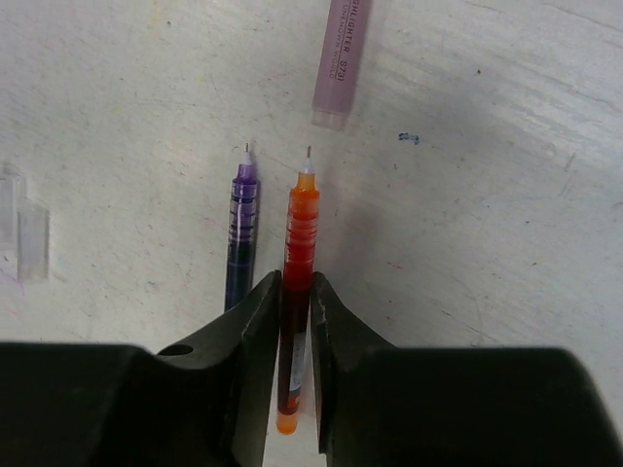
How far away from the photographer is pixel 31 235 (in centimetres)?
19.2

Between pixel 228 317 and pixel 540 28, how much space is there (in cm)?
11.7

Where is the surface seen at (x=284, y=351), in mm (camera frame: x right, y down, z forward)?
(-10, 43, 144)

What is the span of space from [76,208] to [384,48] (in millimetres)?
153

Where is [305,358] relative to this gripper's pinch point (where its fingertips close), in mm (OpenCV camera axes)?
(3, 34, 12)

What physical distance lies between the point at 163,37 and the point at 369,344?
0.437 feet

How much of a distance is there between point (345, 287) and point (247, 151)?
0.208ft

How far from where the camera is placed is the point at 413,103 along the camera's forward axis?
12.2 centimetres

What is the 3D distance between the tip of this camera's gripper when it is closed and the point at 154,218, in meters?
0.069

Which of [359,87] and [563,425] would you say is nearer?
[563,425]

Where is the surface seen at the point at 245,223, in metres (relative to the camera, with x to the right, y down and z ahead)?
(-0.025, -0.006, 0.144)

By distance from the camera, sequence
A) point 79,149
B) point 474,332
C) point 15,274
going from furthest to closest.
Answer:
point 15,274, point 79,149, point 474,332

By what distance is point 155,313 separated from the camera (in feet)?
0.596

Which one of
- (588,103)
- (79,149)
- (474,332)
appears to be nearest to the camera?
(588,103)

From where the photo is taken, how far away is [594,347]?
0.126 metres

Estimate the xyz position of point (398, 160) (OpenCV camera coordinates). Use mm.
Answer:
(29, -27, 128)

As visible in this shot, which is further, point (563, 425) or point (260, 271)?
point (260, 271)

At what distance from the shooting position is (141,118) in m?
0.153

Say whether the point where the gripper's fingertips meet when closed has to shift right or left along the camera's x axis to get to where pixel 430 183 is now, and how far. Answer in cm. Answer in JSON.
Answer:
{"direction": "right", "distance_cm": 4.6}

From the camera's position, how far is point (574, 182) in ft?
0.375

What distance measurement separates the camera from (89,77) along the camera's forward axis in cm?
15.5

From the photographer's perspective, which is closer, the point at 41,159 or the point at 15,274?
the point at 41,159

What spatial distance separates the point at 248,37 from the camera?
0.131 meters

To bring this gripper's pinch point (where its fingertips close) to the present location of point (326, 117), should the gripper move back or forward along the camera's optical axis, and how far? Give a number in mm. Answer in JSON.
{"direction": "back", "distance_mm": 18}

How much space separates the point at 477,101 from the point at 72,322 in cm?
21.6

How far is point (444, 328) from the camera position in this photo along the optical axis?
0.140 meters

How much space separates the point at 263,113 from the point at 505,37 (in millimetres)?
80
